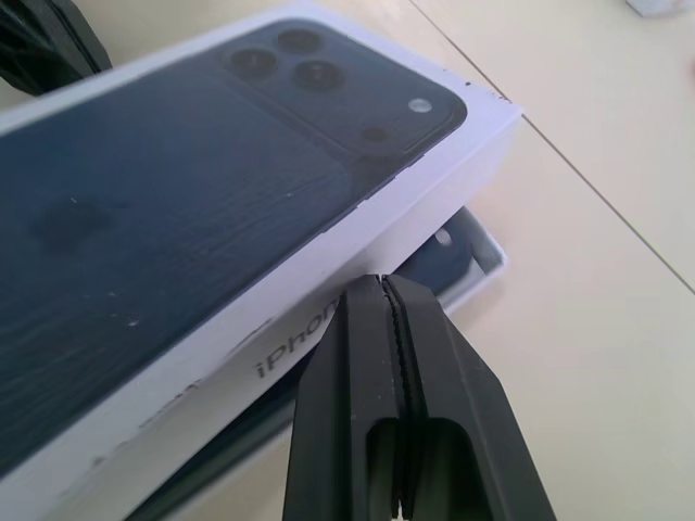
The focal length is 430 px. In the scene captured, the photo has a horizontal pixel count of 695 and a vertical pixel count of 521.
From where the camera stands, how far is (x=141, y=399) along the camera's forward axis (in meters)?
0.071

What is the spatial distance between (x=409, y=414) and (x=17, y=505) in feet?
0.193

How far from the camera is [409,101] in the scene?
0.389 feet

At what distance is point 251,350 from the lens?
0.263 feet

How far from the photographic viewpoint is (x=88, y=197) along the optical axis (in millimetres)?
93

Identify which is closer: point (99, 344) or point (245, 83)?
point (99, 344)

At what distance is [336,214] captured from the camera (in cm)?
9.4

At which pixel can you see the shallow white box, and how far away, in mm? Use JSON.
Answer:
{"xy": [482, 271], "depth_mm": 148}

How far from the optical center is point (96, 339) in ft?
0.249

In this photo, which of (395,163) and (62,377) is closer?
(62,377)

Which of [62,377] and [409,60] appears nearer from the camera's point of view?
[62,377]

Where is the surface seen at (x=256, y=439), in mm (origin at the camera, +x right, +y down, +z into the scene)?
(-21, 44, 104)

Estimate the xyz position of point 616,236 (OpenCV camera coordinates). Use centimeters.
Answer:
(12.9, -1.1, 19.9)

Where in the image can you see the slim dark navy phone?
(441, 249)

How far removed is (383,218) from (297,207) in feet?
0.064

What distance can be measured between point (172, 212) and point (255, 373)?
39mm

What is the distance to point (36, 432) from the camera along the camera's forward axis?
0.219ft

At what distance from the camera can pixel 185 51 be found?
131mm
